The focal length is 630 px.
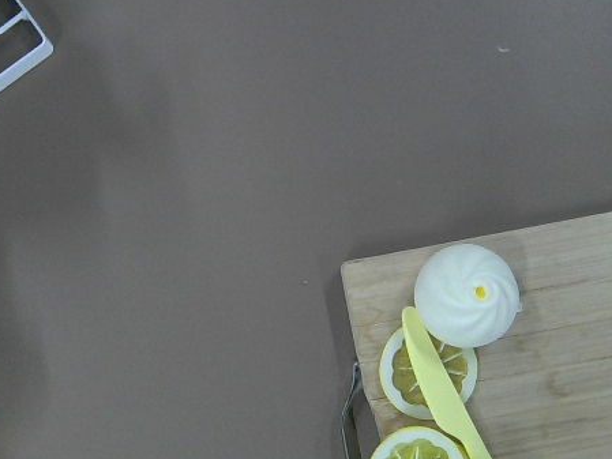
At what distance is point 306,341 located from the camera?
0.396 meters

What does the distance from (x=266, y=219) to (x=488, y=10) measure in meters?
0.205

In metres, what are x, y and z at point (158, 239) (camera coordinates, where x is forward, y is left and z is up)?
(0.406, 0.095, -0.006)

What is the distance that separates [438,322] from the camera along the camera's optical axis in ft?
1.170

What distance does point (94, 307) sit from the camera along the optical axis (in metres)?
0.398

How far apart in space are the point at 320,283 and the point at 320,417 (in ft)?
0.271

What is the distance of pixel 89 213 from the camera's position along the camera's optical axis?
1.340ft

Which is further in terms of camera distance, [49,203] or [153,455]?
[49,203]

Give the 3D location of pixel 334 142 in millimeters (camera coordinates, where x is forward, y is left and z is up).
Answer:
(417, -19, 57)

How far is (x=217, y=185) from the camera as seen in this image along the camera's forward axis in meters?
0.412

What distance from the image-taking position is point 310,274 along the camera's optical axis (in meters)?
0.403

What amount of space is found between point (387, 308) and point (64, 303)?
204 millimetres

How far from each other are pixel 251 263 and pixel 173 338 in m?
0.068

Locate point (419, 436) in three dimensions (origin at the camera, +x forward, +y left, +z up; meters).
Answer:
(0.356, -0.064, -0.117)

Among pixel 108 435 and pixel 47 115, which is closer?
pixel 108 435

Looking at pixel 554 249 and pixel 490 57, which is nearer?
pixel 554 249

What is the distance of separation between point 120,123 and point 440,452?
28.6 centimetres

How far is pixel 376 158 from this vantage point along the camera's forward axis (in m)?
0.416

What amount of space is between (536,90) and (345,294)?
186 mm

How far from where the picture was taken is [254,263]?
0.404 meters

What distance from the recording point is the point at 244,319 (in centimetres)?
39.8
